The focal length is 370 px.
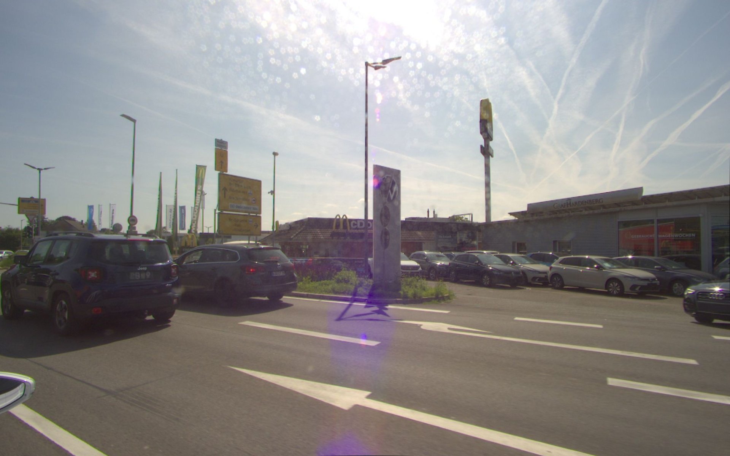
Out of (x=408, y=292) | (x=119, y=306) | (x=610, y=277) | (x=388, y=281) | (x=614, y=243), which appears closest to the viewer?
(x=119, y=306)

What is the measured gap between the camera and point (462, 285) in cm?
1781

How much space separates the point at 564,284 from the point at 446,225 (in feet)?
65.7

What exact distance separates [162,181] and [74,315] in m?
37.3

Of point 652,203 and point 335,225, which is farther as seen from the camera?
point 335,225

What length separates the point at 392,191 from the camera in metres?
12.7

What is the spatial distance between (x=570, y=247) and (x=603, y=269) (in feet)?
33.5

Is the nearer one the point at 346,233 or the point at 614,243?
the point at 614,243

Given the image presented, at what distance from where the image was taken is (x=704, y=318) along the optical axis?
7534mm

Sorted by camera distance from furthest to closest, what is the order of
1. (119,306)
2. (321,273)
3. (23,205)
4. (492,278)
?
(23,205)
(492,278)
(321,273)
(119,306)

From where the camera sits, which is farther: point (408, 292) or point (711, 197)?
point (711, 197)

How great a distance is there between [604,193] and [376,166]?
46.8 ft

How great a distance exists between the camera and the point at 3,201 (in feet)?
114

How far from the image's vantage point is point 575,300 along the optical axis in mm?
12783

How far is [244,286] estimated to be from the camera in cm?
847

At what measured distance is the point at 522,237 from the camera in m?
24.0

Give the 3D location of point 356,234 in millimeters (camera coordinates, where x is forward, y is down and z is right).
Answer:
(30782, -54, -787)

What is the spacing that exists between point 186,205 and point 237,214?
4676cm

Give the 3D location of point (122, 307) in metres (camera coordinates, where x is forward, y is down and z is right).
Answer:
(5.81, 1.08, -3.78)

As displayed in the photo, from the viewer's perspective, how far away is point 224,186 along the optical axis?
1524cm

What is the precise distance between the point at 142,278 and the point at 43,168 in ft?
128

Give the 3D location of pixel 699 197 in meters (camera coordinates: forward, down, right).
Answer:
(17.66, -1.70, 15.80)

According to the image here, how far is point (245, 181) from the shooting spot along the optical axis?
16.1 meters
